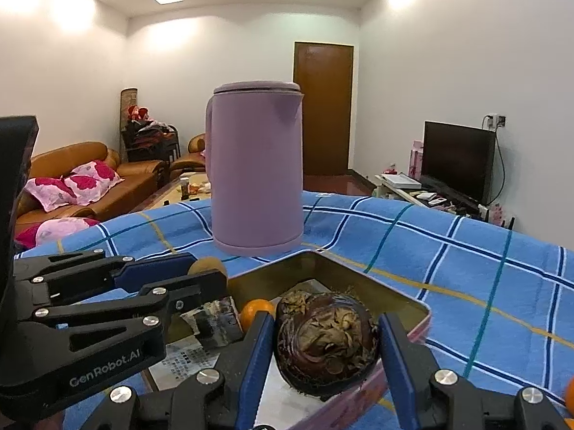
width of the dark purple wrinkled fruit near (327, 333):
39 mm.
the dark purple wrinkled fruit near (327, 333) z-depth:
103 mm.
